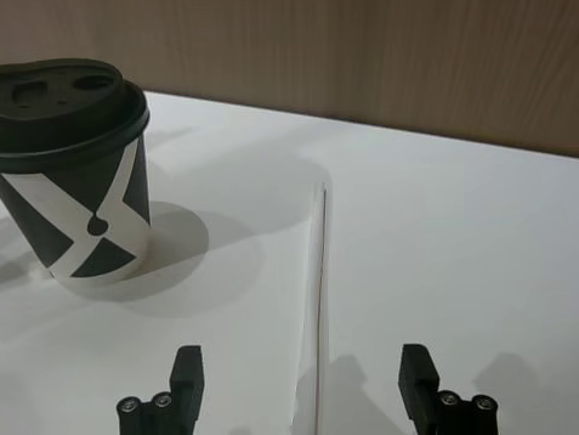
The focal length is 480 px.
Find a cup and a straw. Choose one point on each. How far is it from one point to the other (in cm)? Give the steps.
Cup: pixel (64, 169), depth ≈ 21.1 cm
Straw: pixel (321, 284), depth ≈ 27.9 cm
Offset across the image ≈ 13.3 cm
Depth offset = 27.9 − 21.1 = 6.8 cm
Straight-line distance = √(offset across the image² + depth offset²) = √(13.3² + 6.8²) = 14.9 cm
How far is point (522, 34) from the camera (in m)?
0.33
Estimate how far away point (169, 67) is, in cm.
45.1
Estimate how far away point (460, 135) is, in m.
0.40
